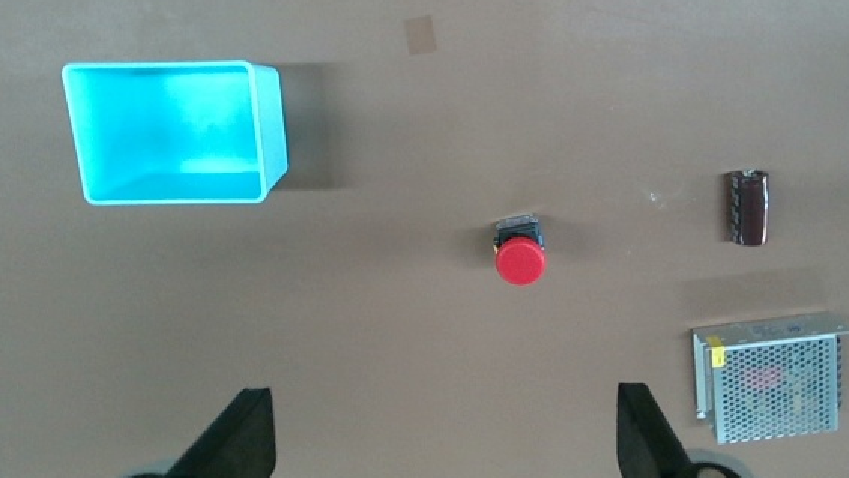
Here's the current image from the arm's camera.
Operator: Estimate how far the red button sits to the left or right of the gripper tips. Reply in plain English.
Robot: For the fingers to line up with the red button, the hand should shift 38mm to the right.
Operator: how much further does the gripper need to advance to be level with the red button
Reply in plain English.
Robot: Projected onto the approach axis, the distance from the fingertips to the red button comes to 288mm.
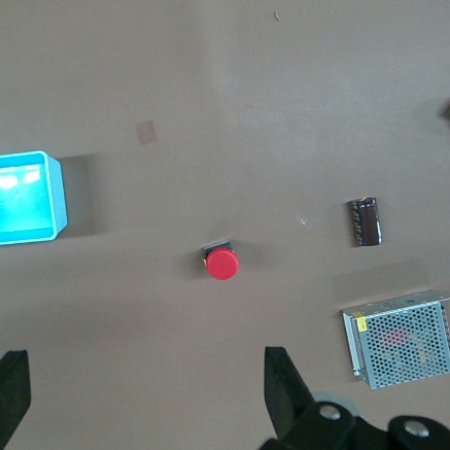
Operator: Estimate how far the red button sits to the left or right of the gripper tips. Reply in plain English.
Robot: For the fingers to line up with the red button, the hand should shift 68mm to the right.
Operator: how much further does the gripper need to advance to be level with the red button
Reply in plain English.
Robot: Projected onto the approach axis, the distance from the fingertips to the red button comes to 311mm.
